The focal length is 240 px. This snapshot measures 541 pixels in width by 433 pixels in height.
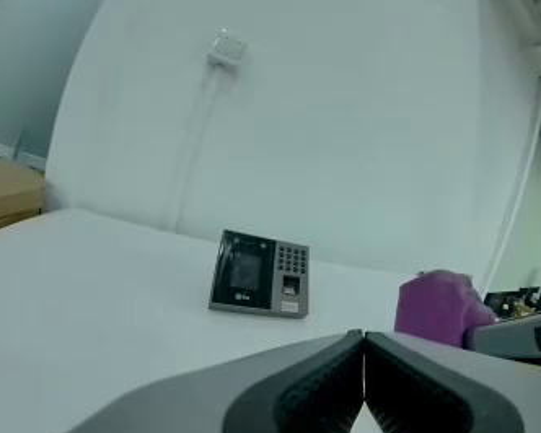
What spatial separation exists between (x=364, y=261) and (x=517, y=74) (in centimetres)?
170.2

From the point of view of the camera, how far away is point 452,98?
2.837 ft

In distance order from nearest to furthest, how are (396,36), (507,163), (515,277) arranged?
(396,36)
(507,163)
(515,277)

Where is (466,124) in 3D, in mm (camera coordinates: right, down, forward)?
(952, -495, 929)

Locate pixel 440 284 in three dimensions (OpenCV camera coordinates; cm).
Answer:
(14.7, 6.3, 17.7)

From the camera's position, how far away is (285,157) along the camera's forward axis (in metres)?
0.76

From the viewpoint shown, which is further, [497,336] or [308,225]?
[308,225]

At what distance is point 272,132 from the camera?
0.73 m

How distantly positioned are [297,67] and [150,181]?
526mm

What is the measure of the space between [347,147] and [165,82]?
1.911 feet

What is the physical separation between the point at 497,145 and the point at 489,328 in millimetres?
1597

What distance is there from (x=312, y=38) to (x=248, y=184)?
19.54 inches

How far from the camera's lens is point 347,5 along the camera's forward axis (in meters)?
0.66

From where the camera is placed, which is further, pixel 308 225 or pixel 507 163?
pixel 507 163

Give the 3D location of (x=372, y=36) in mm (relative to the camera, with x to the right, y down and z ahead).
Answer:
(310, -651, 709)

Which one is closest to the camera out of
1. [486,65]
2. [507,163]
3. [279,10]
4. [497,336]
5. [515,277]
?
[497,336]

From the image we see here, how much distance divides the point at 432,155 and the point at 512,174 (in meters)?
1.04

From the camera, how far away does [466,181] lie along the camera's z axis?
102.8 centimetres

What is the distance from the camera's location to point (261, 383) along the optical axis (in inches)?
2.66

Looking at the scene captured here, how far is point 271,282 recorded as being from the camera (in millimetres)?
404

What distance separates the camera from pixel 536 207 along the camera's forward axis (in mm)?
1784

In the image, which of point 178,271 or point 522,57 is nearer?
point 178,271

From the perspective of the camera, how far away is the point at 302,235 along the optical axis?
834 millimetres
